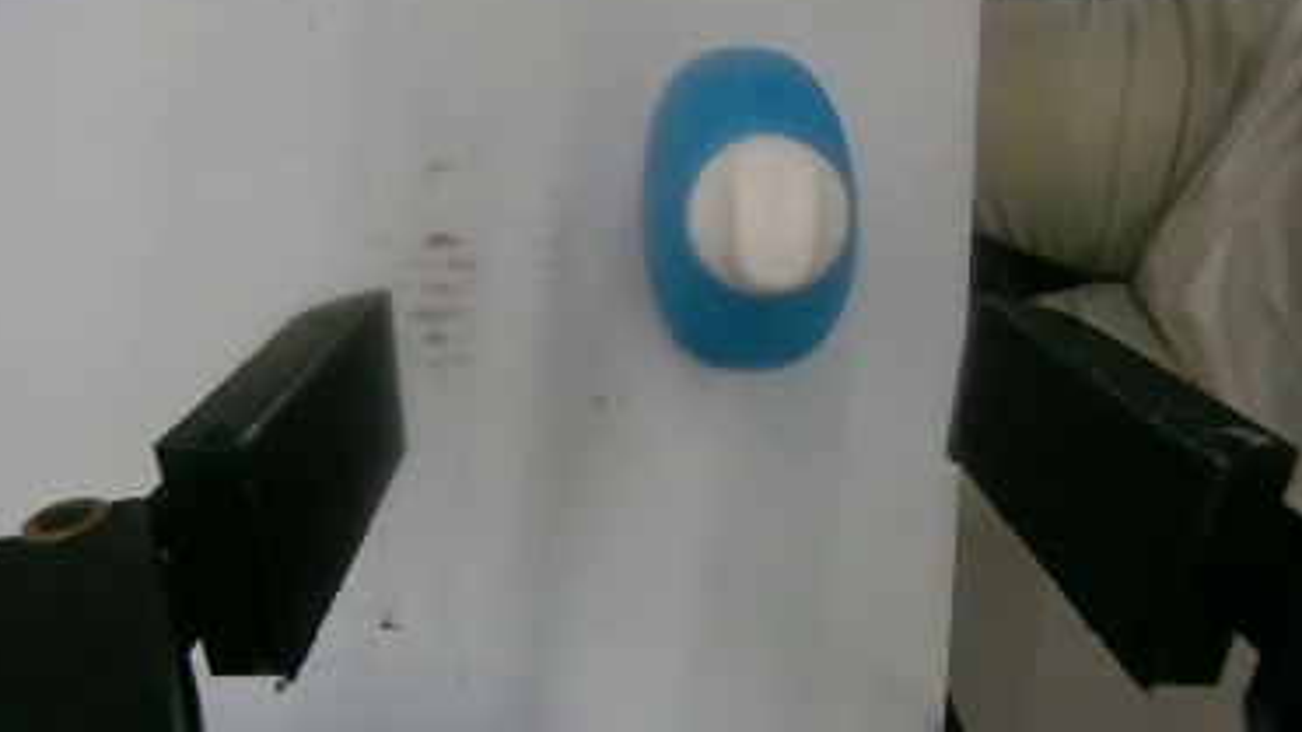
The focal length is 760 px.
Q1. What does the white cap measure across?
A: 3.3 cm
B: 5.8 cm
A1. A

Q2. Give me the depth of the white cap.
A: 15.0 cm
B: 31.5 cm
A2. A

